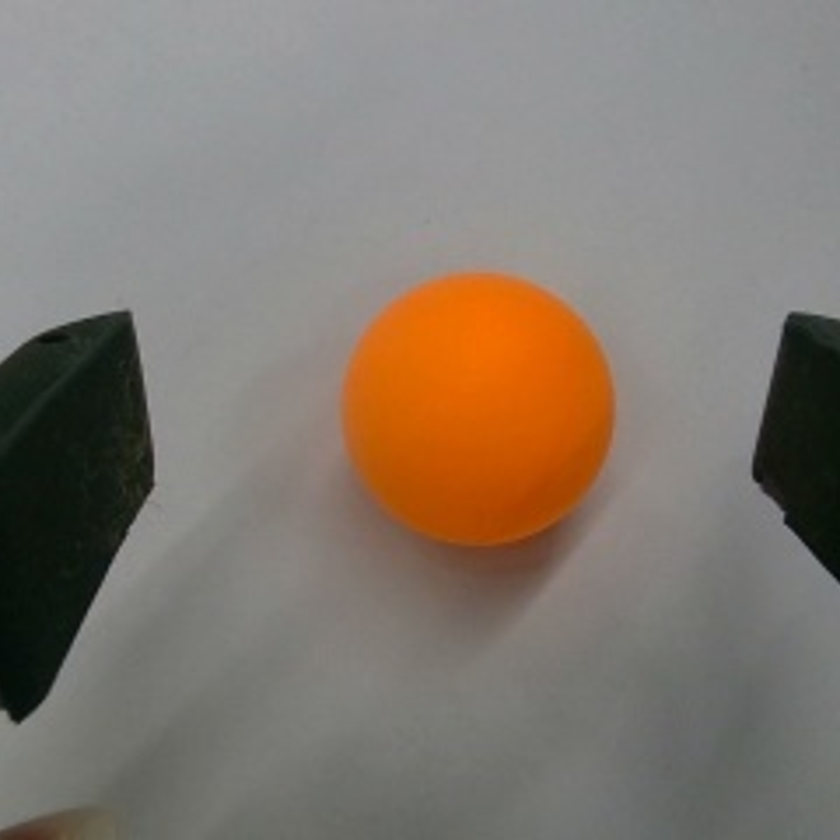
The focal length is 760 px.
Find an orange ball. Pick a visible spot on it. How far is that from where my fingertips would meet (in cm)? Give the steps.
Where the fingertips would meet: at (439, 387), depth ≈ 10.8 cm
Orange ball: at (481, 407), depth ≈ 9.5 cm
Forward = object depth - fingertip depth = 9.5 - 10.8 = -1.3 cm
Right of the fingertips ≈ 0.5 cm
Down from the fingertips ≈ 0.3 cm
Straight-line distance = √(forward² + right² + down²) = √((-1.3)² + 0.5² + 0.3²) = 1.4 cm
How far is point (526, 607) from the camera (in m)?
0.120
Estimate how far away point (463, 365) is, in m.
0.095
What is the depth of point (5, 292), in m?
0.139
